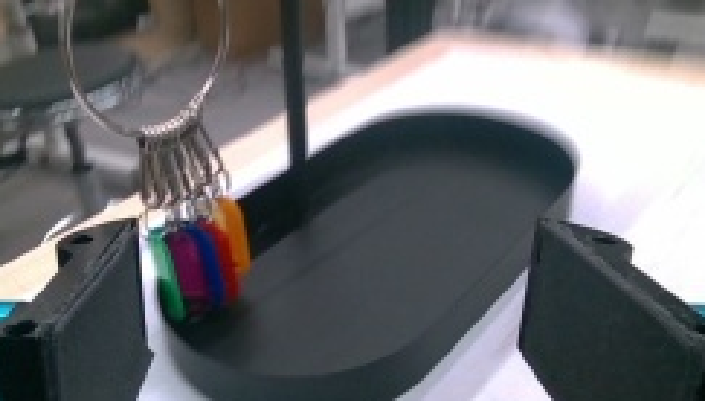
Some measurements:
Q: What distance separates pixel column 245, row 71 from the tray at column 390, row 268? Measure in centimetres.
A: Around 235.8 centimetres
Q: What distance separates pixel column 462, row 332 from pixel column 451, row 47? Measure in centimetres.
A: Around 47.5 centimetres
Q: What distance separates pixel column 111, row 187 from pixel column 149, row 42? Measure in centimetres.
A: Around 119.4 centimetres
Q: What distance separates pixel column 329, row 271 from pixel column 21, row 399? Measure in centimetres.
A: Around 30.5 centimetres
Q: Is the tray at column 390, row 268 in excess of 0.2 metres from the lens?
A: Yes
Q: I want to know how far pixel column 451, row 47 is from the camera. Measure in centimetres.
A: Around 72.7 centimetres
